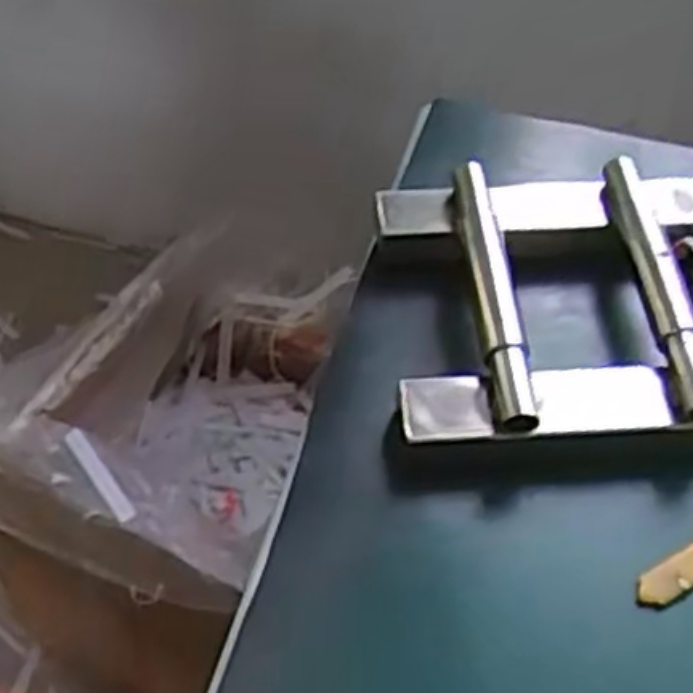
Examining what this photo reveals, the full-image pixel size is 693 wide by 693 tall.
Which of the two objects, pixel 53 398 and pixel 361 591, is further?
pixel 53 398

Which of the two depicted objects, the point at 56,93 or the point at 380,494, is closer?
the point at 380,494

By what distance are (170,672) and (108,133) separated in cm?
74.4

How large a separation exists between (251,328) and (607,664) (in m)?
0.790

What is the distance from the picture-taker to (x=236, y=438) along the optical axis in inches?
47.00

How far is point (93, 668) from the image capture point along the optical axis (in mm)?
1221

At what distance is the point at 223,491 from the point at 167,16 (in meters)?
0.601

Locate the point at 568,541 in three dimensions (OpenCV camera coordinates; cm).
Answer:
(10.7, 9.4, 53.5)

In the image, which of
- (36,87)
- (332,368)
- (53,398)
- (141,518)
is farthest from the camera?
(36,87)

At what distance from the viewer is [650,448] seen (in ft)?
1.828

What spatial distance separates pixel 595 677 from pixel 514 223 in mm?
272

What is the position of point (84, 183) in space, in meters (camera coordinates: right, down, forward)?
(-0.386, -0.239, 1.584)

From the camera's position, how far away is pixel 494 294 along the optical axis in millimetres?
593

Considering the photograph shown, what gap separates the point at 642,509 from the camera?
1.807 ft

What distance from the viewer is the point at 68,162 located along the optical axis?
1.562m

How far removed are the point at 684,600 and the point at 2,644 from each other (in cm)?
94.2

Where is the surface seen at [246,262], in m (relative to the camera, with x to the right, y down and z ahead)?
(-0.119, -0.100, 1.291)

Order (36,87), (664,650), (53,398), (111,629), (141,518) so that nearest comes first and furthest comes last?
(664,650)
(141,518)
(53,398)
(111,629)
(36,87)

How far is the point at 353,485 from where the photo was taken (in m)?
0.552

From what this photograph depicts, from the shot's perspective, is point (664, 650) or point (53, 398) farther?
point (53, 398)

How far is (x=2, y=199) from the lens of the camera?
161.0 cm

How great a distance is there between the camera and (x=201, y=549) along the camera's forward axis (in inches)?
33.61

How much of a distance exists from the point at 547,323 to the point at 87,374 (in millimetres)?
509
